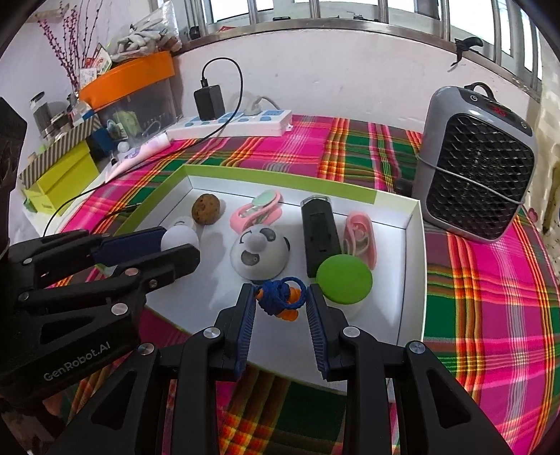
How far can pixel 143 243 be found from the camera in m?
0.128

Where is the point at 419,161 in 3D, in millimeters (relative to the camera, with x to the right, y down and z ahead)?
(122, -59, 159)

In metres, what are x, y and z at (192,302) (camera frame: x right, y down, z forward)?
(-0.065, 0.055, 0.149)

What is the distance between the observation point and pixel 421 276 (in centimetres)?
11.4

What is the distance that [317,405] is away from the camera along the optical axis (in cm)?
9.5

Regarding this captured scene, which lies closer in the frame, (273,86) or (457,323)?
(457,323)

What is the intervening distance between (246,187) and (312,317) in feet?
0.498

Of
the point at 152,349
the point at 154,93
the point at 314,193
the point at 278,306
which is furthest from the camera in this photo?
the point at 154,93

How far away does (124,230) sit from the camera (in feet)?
0.546

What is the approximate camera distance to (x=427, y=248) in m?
0.162

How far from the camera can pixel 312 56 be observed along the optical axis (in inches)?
14.01

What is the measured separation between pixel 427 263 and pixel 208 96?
1.340ft

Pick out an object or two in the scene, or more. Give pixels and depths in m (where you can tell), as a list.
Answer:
- green lid (344,284): 0.118 m
- white knob (180,238): 0.125 m
- tray (413,281): 0.126 m
- panda-faced dome (260,254): 0.152 m
- blue cord (278,294)
- grey heater (475,170)

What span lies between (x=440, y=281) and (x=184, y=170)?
27.3cm

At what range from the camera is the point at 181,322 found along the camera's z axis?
0.449 feet

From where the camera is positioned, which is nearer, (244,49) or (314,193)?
(314,193)

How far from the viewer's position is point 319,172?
0.814 feet

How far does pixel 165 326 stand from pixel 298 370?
9.9 centimetres
